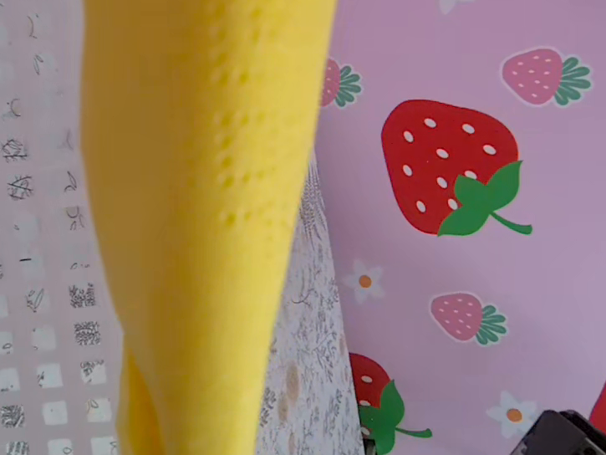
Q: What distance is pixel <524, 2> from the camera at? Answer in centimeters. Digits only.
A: 74.4
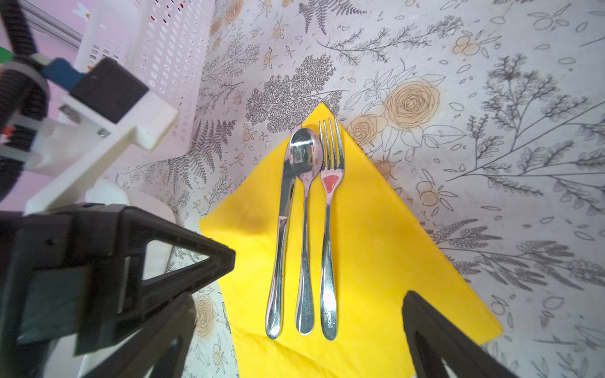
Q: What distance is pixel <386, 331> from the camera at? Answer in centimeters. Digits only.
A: 14.5
